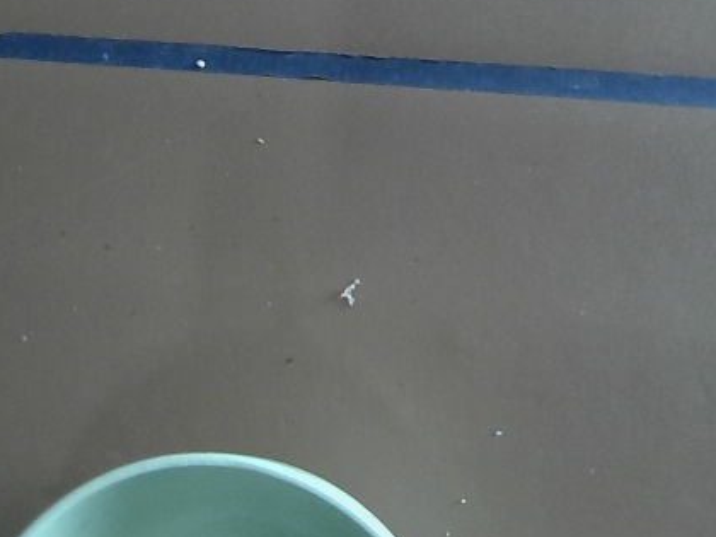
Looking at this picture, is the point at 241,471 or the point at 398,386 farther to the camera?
the point at 398,386

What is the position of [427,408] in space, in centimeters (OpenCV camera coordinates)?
(2.2, 4.5, 25.6)

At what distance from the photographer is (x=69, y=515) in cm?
21.4

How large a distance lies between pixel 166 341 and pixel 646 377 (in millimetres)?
156

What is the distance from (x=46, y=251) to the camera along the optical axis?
0.891 feet

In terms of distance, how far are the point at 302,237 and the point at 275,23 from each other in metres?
0.074

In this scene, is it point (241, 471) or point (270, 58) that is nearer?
point (241, 471)

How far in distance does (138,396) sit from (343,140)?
0.109 meters

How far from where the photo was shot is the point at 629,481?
24.8 centimetres

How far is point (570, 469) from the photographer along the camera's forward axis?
250 millimetres

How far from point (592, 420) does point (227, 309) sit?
0.122 metres

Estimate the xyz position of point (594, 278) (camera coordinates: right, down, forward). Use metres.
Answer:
(0.075, 0.003, 0.251)

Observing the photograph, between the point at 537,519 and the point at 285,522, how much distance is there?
0.258 feet

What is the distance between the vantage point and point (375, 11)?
0.261m

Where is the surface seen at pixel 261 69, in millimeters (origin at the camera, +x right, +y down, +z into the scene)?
(-33, -68, 265)

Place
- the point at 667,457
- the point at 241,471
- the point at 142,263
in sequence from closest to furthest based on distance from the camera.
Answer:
1. the point at 241,471
2. the point at 667,457
3. the point at 142,263

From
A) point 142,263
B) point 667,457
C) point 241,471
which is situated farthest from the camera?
point 142,263

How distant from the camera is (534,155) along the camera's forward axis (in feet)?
0.833

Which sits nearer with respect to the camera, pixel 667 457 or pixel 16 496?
pixel 667 457

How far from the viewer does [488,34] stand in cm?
25.7

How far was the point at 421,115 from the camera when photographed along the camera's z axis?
0.259 m

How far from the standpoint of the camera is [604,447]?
0.817ft

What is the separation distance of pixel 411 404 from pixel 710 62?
0.479ft
